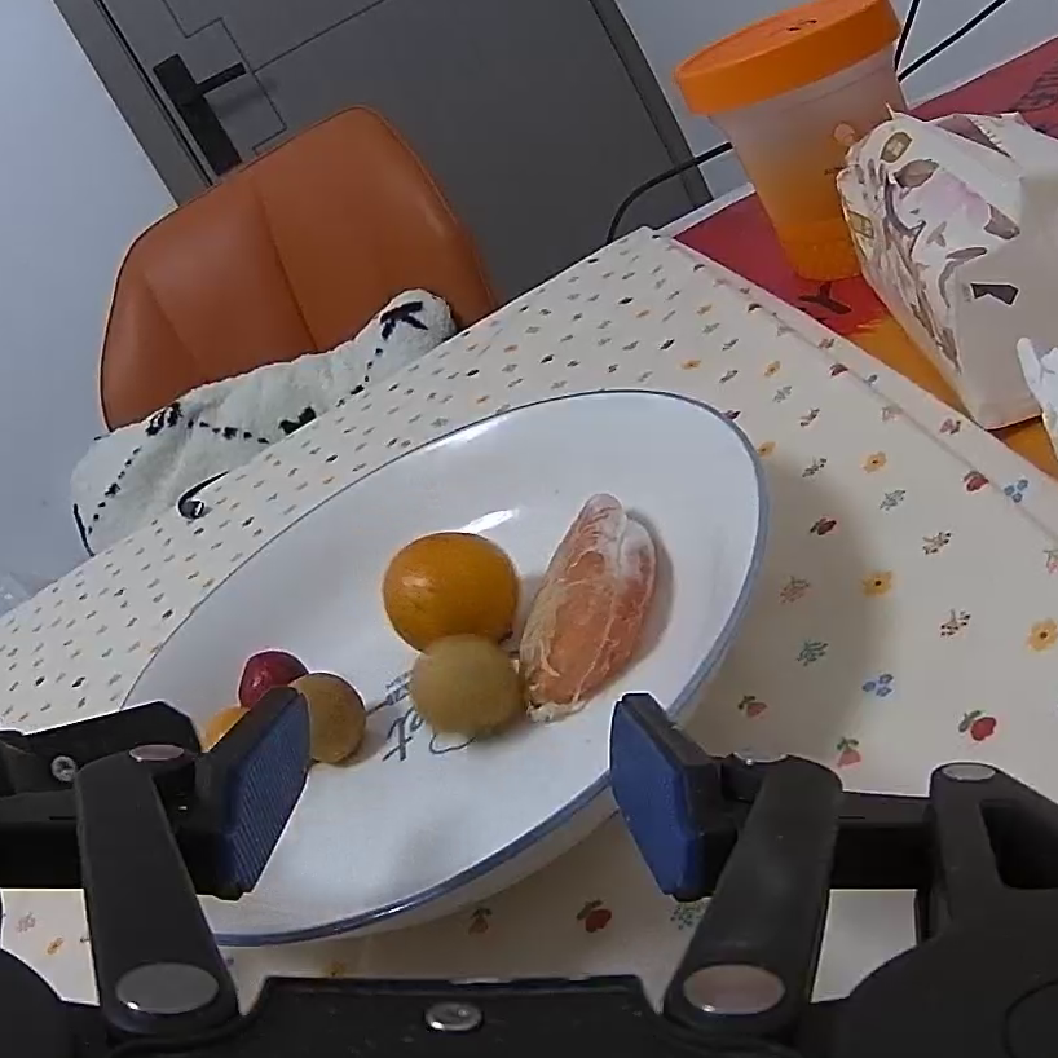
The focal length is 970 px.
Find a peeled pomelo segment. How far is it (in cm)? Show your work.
Pixel: (587, 620)
Opposite edges: (537, 594), (641, 632)
Size in pixels = sqrt((641 - 537)**2 + (632 - 594)**2) = 111 px
Actual size ~ 2.9 cm
Distance from the camera = focal length * actual size / size in pixels = 970 * 2.9 / 111 = 25.3 cm
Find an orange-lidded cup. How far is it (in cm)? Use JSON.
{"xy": [802, 83], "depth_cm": 33.3}
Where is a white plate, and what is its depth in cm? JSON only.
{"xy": [428, 824], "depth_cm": 22.7}
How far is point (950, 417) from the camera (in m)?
0.25
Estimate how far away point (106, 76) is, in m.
1.53
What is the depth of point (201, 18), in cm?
152.6
